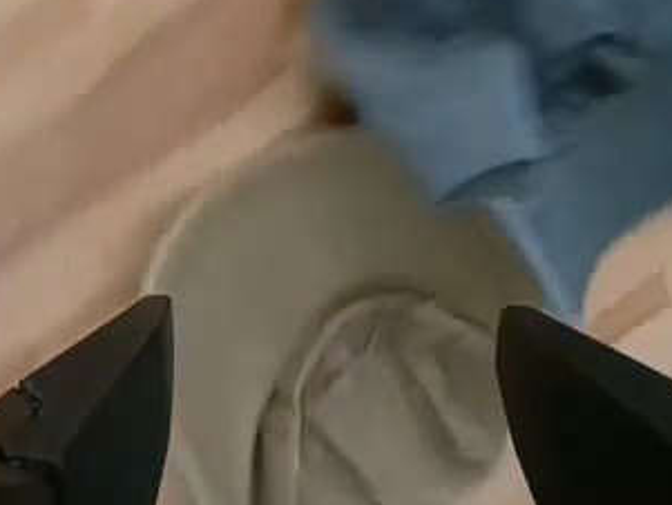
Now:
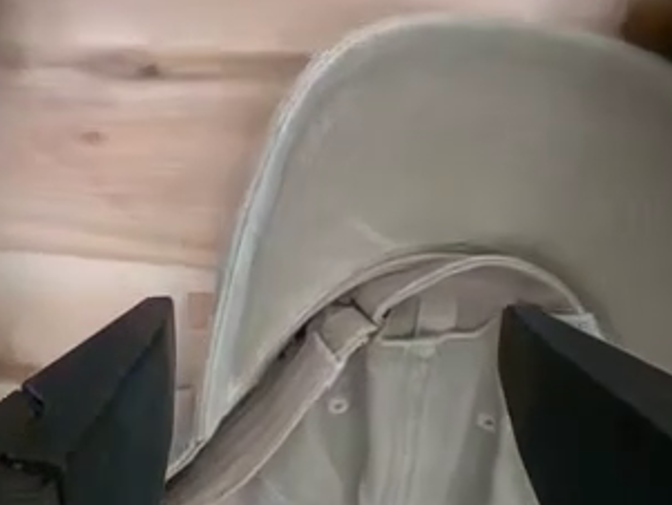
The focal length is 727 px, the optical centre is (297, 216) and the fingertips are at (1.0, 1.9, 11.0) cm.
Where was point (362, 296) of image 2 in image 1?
[280, 395]
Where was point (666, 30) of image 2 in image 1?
[343, 101]
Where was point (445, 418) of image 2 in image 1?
[389, 409]
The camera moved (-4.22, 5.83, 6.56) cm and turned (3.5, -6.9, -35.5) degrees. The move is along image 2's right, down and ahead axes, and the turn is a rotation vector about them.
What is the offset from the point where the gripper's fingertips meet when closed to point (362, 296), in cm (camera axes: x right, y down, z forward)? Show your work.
Match in image 1: (280, 395)
Lens distortion: small
Corrected for the turn = (280, 395) rotated by (-3.5, 6.9, 35.5) degrees = (247, 422)
Shift in y = 422 - 296 = 126 px
Pixels from centre = 422 - 216 = 206 px
Depth = (focal length * move down - pixels from centre * move ahead) / shift = (727 * 5.83 - 206 * 6.56) / 126 = (4238.41 - 1351.36) / 126 = 2887.05 / 126 = 22.9 cm
Right of the camera = (x - centre x) * depth / focal length = (362 - 297) * 22.9 / 727 = 2.0 cm
Down from the camera = (y - centre y) * depth / focal length = (296 - 216) * 22.9 / 727 = 2.5 cm
From the fingertips = (right, down, depth) - fingertips = (2.0, 2.5, 22.9) - (1.0, 1.9, 11.0) = (1.0, 0.6, 11.9) cm
Is that point where the fingertips would close? no
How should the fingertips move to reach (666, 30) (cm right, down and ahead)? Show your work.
Match in image 1: (343, 101)
Lens distortion: small
Corrected for the turn = (343, 101) rotated by (-3.5, 6.9, 35.5) degrees = (472, 217)
Shift in x = 472 - 666 = -194 px
Pixels from centre = 472 - 297 = 175 px
Depth = (focal length * move right - pixels from centre * move ahead) / shift = (727 * (-4.22) - 175 * 6.56) / (-194) = (-3067.94 - 1148) / (-194) = -4215.94 / (-194) = 21.7 cm
Right of the camera ~ 11.1 cm
Down from the camera ~ -5.7 cm
From the fingertips = (right, down, depth) - fingertips = (11.1, -5.7, 21.7) - (1.0, 1.9, 11.0) = (10.1, -7.6, 10.7) cm
Is that point where the fingertips would close? no
